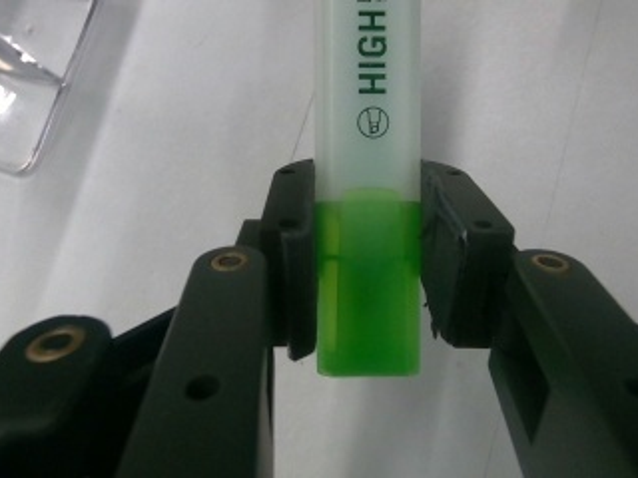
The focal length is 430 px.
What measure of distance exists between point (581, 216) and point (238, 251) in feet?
0.386

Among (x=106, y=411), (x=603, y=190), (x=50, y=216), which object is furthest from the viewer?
(x=50, y=216)

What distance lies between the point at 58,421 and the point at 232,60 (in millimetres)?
155

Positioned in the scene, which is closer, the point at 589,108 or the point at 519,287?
the point at 519,287

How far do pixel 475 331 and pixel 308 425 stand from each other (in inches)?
3.31

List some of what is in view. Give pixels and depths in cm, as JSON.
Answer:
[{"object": "highlighter", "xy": [369, 200], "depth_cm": 8.9}]

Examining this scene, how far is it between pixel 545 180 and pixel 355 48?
9.1cm

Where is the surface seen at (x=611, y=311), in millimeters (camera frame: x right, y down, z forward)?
(45, 11, 65)

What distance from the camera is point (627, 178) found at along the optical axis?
5.44 inches

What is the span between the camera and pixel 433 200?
0.091 meters

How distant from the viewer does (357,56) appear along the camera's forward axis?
88 mm

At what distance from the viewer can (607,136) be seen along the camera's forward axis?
0.142m

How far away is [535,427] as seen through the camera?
6.9 centimetres

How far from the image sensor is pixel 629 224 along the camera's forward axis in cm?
13.6

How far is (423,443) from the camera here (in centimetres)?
13.8

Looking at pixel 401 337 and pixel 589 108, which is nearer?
pixel 401 337

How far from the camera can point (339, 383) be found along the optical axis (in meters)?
0.147

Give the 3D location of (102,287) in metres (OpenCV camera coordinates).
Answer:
(-0.083, 0.019, 0.170)
